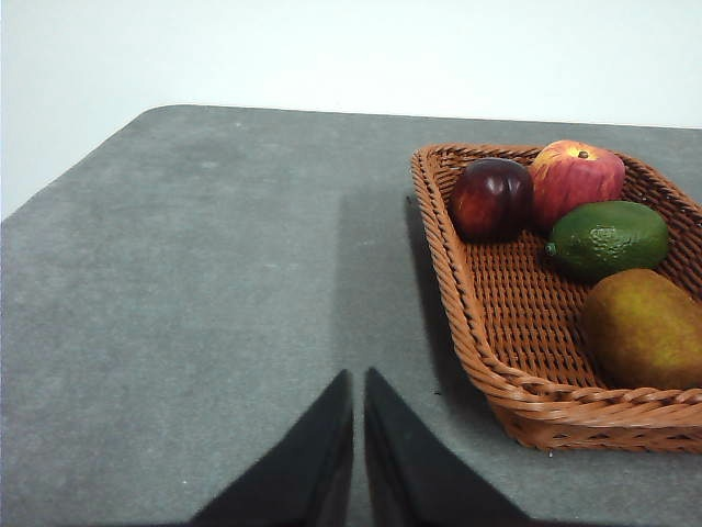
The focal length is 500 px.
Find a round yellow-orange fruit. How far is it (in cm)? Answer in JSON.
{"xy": [646, 327], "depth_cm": 24.8}
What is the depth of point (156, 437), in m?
0.241
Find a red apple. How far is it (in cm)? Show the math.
Location: (578, 179)
Edges: (533, 193), (617, 156)
Size in the image = √((617 - 533)² + (193 - 156)²) = 92 px
Physical size ≈ 6.7 cm
Distance = focal length · physical size / size in the image = 500 · 6.7 / 92 = 36.4 cm
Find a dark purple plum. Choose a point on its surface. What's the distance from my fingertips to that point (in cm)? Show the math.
Where the fingertips would meet: pixel (363, 383), depth ≈ 12.3 cm
Dark purple plum: pixel (490, 198), depth ≈ 36.4 cm
Ahead = object depth - fingertip depth = 36.4 - 12.3 = 24.1 cm
Right of the fingertips ≈ 9.5 cm
Down from the fingertips ≈ -7.8 cm
Total distance = √(ahead² + right² + down²) = √(24.1² + 9.5² + (-7.8)²) = 27.1 cm
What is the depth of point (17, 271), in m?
0.350
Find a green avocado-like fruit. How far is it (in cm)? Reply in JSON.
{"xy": [609, 235], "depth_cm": 32.5}
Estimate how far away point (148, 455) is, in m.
0.233
